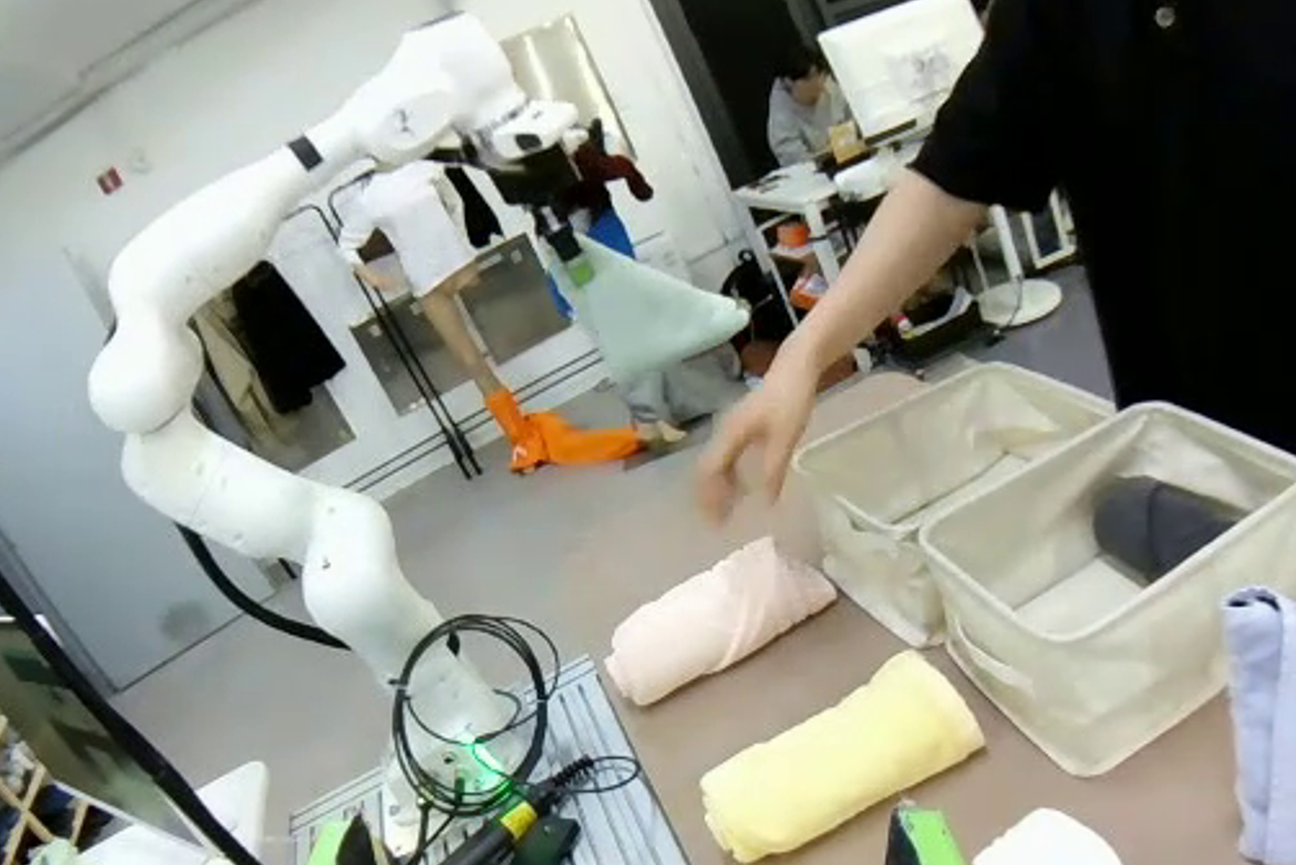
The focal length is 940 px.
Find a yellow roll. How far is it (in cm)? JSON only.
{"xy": [907, 724], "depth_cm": 69.3}
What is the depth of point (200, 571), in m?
4.104
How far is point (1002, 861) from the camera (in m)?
0.548
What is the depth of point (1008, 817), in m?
0.649
